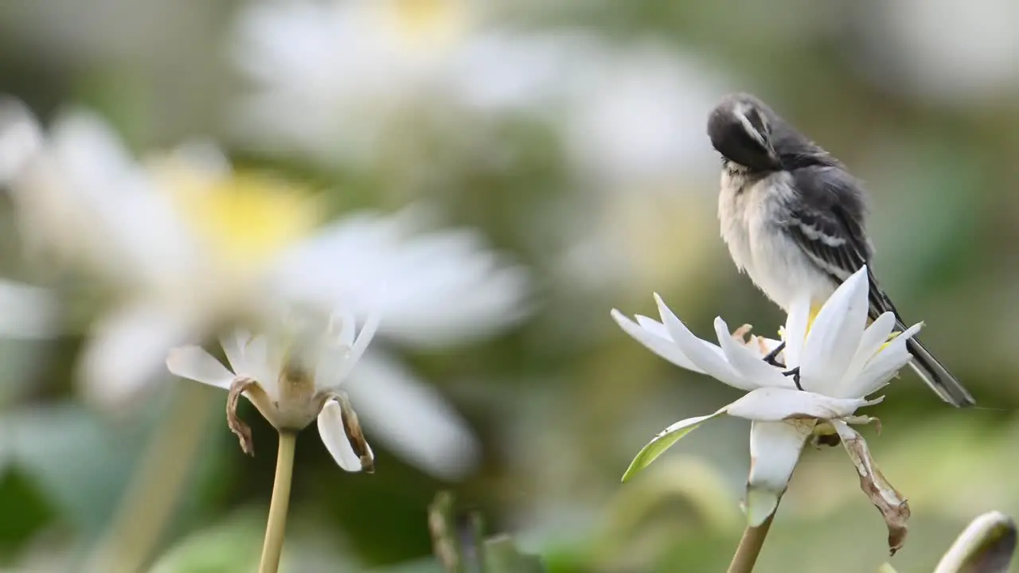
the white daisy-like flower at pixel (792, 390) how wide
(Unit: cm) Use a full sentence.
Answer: The physical width of the white daisy-like flower at pixel (792, 390) comes out to 11.0 cm.
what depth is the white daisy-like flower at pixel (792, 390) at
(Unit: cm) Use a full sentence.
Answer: Looking through the camera, the white daisy-like flower at pixel (792, 390) is about 77.4 cm away.
